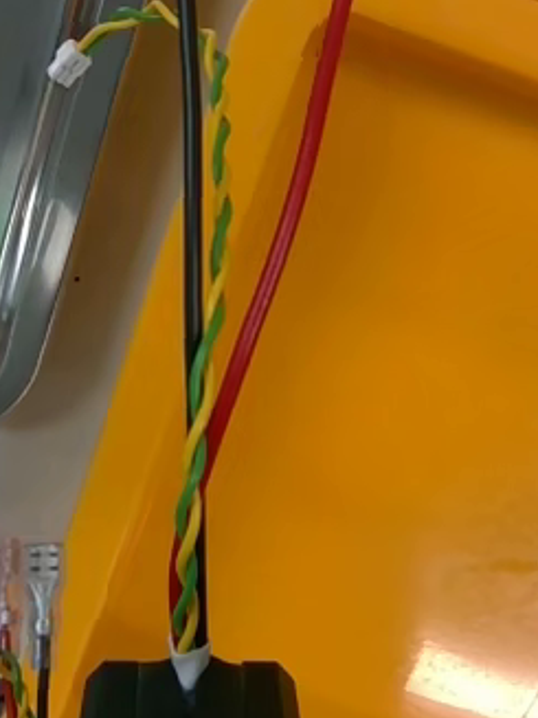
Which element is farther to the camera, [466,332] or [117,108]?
[466,332]

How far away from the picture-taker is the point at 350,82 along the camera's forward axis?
0.250 m

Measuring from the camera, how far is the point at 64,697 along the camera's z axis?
0.868ft

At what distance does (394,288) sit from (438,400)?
41 millimetres

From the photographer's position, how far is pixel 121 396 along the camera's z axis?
0.223 m

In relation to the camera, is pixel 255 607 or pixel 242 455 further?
pixel 255 607

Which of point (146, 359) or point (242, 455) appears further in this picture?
point (242, 455)

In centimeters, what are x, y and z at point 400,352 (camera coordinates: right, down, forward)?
(4.2, -0.3, 28.3)

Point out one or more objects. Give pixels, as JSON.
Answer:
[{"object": "white connector", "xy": [64, 69]}, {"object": "black cable", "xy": [181, 5]}, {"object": "red cable", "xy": [343, 5]}]

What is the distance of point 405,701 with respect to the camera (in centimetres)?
33.7

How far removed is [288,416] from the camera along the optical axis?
294 mm

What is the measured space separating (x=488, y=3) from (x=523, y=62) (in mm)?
15

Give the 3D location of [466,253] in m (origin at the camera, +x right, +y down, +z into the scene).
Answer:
(0.060, -0.033, 0.269)

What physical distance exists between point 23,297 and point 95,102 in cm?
6.3

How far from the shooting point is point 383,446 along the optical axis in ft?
0.974

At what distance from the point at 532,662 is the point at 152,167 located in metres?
0.219

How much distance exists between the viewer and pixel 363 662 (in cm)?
33.1

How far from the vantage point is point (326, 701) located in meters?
0.339
